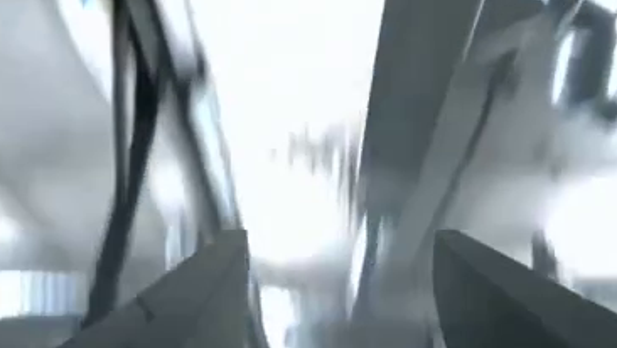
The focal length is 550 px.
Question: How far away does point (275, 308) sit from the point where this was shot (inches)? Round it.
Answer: 145 in.

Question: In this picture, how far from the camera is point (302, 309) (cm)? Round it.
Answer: 365 cm.

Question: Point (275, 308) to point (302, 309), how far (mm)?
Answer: 187 mm.

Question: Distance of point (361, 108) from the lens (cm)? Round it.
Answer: 270 cm.

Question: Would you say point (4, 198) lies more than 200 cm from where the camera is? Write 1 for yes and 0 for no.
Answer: 1

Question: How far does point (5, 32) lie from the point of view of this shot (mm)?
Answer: 2621 mm.

